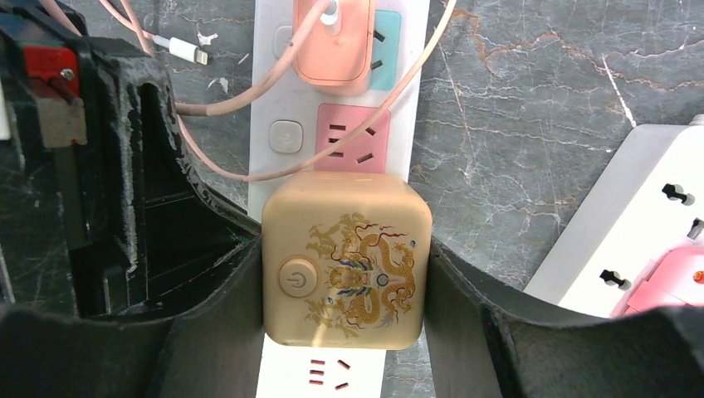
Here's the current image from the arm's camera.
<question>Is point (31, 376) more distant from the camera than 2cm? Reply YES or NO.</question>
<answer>YES</answer>
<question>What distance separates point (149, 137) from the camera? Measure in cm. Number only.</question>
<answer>9</answer>
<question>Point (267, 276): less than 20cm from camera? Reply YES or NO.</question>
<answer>YES</answer>
